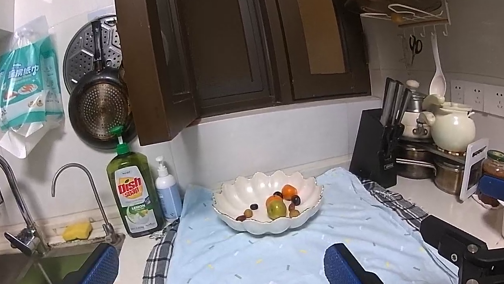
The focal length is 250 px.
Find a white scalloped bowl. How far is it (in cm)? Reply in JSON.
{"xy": [238, 195], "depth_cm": 72.2}
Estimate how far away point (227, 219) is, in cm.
55.0
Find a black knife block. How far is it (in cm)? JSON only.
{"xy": [374, 158], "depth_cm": 64.5}
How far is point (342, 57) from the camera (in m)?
0.78
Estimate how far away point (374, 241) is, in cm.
44.6
